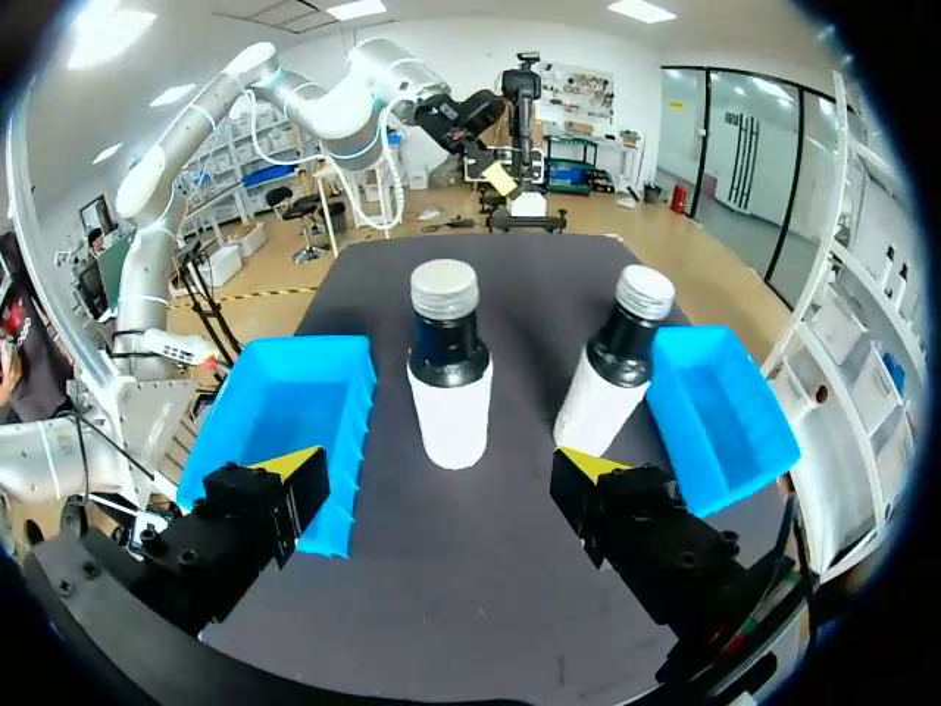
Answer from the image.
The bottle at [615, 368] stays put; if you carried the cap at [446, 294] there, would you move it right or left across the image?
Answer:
right
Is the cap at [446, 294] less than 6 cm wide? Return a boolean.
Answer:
true
